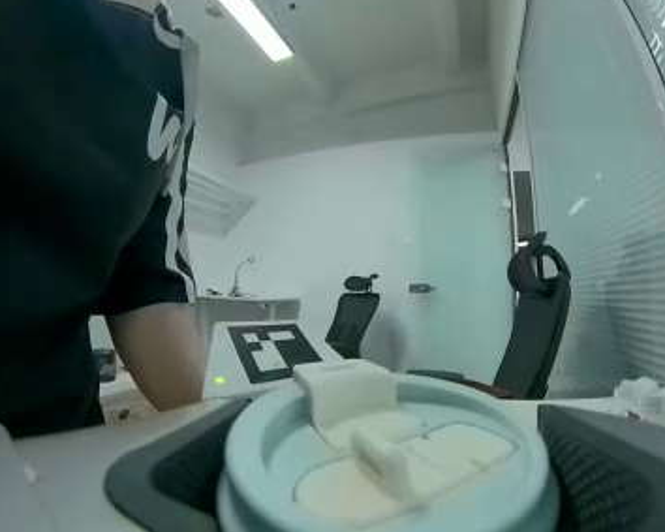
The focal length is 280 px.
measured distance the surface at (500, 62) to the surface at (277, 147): 8 ft
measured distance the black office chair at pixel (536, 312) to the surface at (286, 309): 9 ft
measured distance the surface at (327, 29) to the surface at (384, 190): 6 ft
